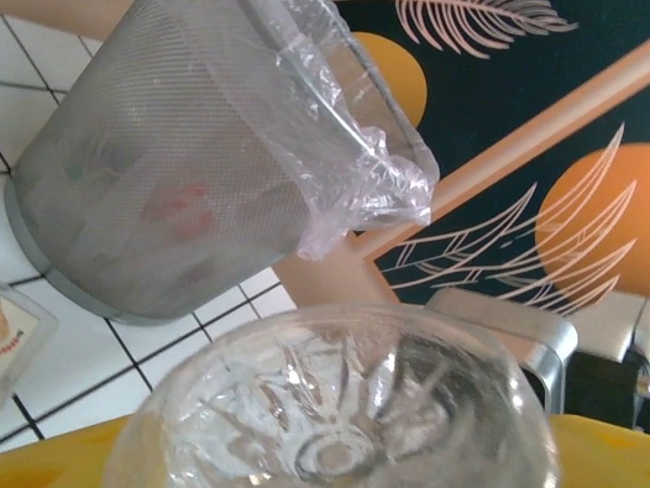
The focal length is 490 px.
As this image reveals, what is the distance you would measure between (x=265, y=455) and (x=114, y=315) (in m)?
0.398

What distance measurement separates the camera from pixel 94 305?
0.419 metres

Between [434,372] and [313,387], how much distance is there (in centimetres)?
2.1

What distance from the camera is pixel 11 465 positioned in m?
0.072

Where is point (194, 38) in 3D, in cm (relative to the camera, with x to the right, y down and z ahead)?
(-7.7, -12.1, 29.5)

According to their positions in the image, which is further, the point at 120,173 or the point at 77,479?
the point at 120,173

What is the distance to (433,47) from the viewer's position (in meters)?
0.638

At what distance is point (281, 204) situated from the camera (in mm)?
346

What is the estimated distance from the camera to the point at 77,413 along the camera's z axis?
364mm

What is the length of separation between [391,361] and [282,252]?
1.075 feet

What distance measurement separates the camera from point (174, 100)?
32.2 cm

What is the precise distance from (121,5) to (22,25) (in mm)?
137

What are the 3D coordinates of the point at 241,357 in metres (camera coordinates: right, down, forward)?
(-0.015, 0.020, 0.086)

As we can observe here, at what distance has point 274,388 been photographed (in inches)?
3.24

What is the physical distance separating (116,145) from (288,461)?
0.325 metres

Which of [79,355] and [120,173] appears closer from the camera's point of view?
[120,173]

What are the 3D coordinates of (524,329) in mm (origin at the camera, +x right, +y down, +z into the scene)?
(53, 23, 127)

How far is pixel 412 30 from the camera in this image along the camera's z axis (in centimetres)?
64.4

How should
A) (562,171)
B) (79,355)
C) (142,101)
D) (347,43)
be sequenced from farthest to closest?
(562,171) > (347,43) > (79,355) > (142,101)

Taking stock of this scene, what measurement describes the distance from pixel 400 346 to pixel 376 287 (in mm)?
638

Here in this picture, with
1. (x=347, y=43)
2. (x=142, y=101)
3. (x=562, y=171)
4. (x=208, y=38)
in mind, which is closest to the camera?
(x=208, y=38)

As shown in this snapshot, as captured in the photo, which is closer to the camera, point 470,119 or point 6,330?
point 6,330

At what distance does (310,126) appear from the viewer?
11.44 inches
